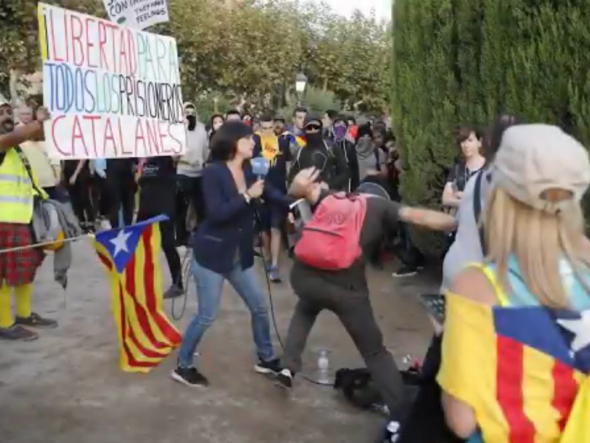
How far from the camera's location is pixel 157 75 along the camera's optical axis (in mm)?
5854

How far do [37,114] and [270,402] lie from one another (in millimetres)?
2678

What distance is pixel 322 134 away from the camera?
8.69 metres

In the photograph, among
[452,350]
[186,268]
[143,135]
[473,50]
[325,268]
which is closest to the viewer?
[452,350]

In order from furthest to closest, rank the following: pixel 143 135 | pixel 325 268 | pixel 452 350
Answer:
pixel 143 135
pixel 325 268
pixel 452 350

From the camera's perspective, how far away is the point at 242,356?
6.15 metres

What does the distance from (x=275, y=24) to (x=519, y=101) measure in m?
24.7

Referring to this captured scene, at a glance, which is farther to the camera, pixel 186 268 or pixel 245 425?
pixel 186 268

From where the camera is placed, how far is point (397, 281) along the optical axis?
29.2 feet

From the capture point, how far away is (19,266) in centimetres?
639

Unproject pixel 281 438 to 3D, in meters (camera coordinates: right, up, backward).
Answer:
(-0.07, -1.22, -4.66)

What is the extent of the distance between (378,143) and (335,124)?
1.06 m

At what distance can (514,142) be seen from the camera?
2067mm

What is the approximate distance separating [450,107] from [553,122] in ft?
5.40

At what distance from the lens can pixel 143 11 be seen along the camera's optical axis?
616 cm

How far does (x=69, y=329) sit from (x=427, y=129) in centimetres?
381

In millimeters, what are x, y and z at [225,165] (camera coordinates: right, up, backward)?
(-440, 358, -5267)

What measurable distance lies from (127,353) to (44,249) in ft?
4.83

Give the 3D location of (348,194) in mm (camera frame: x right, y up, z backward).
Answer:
(299, 153, -4620)

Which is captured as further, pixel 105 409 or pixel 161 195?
pixel 161 195

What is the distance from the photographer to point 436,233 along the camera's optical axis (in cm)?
828

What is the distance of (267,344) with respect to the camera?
5653mm

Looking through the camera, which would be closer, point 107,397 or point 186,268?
point 107,397
